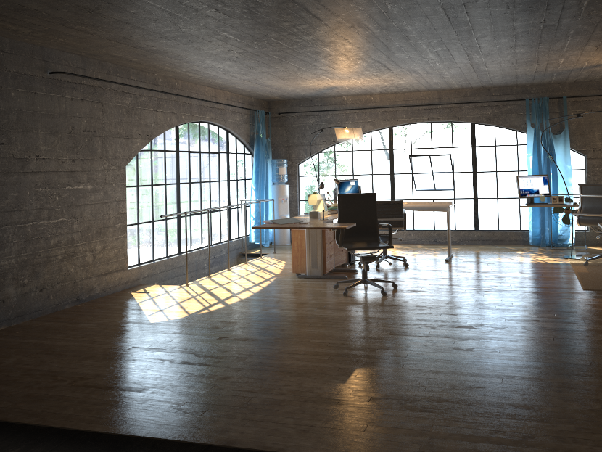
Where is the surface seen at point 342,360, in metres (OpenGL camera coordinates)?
(0.28, -0.90, -4.43)

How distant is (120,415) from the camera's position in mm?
3612

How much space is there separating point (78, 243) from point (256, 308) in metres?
1.97

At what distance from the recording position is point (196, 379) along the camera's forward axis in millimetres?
4154

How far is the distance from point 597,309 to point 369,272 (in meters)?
2.92

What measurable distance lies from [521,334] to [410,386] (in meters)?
1.46

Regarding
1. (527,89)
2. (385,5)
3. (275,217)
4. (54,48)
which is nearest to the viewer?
(385,5)

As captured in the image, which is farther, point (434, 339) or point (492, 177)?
point (492, 177)

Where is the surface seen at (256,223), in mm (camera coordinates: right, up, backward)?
(-717, 55, -10428)

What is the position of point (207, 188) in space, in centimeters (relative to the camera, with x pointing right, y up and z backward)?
(-511, 203, -3501)

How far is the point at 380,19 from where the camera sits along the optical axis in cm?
512

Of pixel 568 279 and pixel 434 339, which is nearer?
pixel 434 339

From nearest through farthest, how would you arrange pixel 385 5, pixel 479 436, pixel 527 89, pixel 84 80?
pixel 479 436 → pixel 385 5 → pixel 84 80 → pixel 527 89

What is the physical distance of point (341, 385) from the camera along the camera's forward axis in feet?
12.9

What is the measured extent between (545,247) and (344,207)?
14.3 feet

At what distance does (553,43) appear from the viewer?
20.9 feet

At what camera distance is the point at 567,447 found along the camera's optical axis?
9.89 ft

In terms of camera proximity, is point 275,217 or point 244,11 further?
point 275,217

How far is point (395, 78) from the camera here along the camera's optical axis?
872cm

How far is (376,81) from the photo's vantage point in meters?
8.98

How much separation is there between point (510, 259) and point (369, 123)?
11.2ft

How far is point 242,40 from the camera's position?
231 inches

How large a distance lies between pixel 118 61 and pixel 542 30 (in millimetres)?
4376
